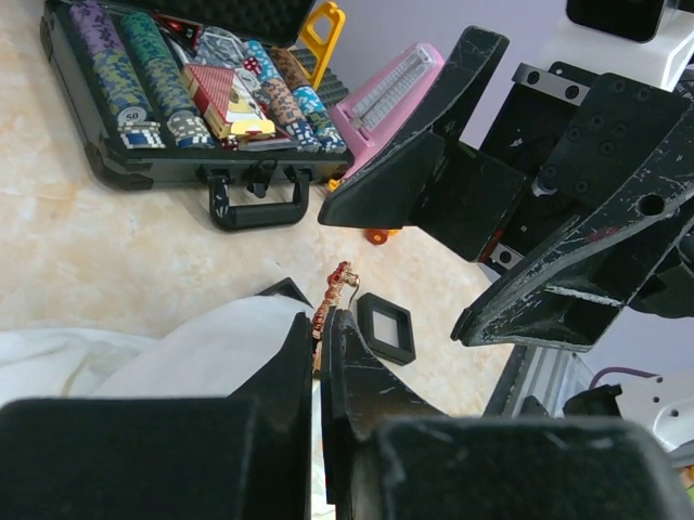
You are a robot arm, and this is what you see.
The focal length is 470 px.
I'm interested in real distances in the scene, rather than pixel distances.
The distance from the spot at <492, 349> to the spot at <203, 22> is 592 millimeters.
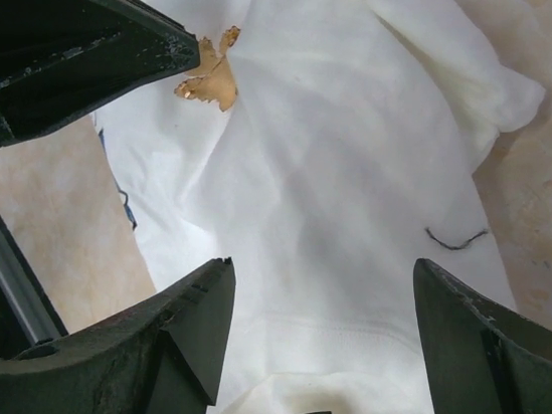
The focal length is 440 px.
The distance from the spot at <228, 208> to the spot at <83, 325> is 227 millimeters.
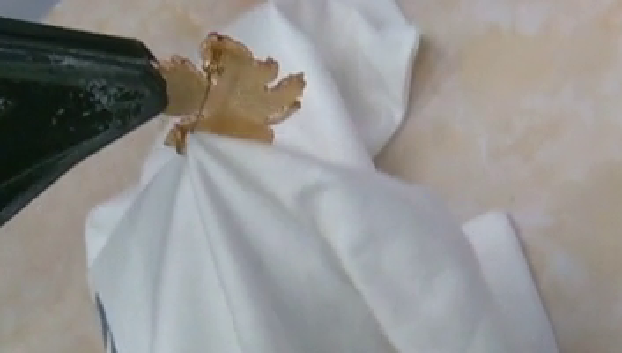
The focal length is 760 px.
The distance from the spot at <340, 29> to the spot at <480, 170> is 113 millimeters.
